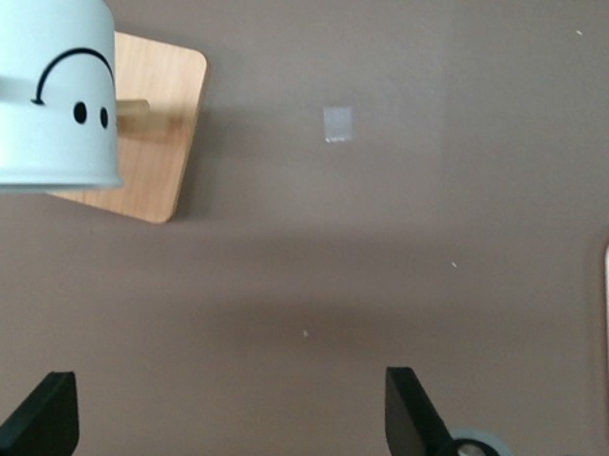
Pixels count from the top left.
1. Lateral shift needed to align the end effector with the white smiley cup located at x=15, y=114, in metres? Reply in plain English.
The side-to-side move that centers the gripper on the white smiley cup located at x=15, y=114 is 0.084 m to the left.
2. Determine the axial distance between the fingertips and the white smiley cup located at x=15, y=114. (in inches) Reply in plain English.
The remaining forward travel before the fingers are even with the white smiley cup located at x=15, y=114 is 1.5 in.
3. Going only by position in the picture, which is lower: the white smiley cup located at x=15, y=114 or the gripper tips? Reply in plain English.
The gripper tips are lower in the picture.
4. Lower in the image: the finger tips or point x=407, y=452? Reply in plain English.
Point x=407, y=452 is lower in the image.
